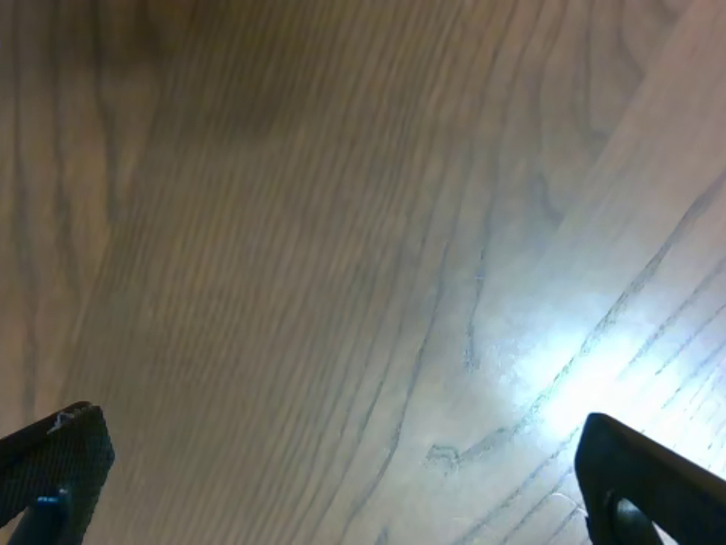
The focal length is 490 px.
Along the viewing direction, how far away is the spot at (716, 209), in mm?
It's 215 millimetres away.
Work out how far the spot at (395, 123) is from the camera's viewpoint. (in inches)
The spot at (395, 123) sits about 8.1 inches away.
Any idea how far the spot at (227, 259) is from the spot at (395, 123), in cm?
I'd say 9.5 centimetres.
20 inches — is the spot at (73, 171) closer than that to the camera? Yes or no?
yes
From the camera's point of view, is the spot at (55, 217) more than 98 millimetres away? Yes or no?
yes
